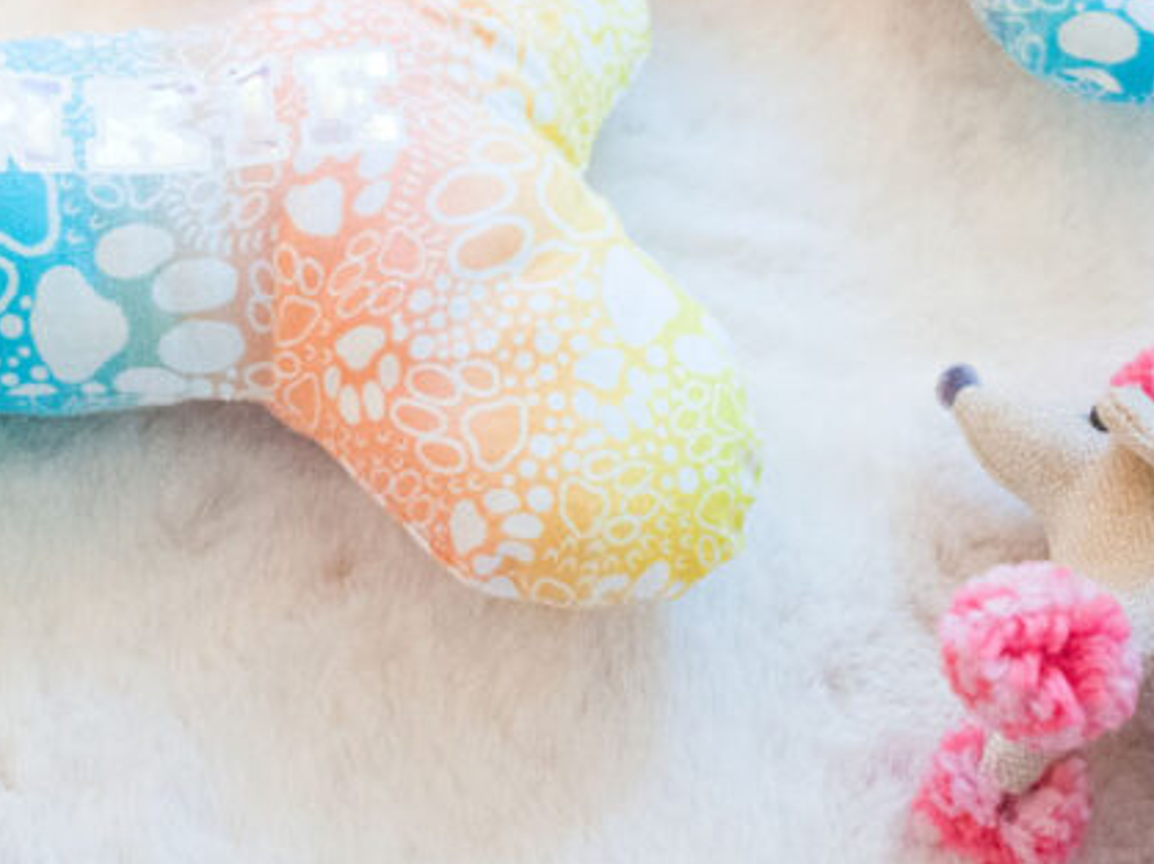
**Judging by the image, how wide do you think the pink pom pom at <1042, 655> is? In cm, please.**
To fit around the pink pom pom at <1042, 655>, the fingers should spread 5.2 cm.

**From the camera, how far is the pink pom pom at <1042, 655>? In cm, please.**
The pink pom pom at <1042, 655> is at a depth of 82.3 cm.

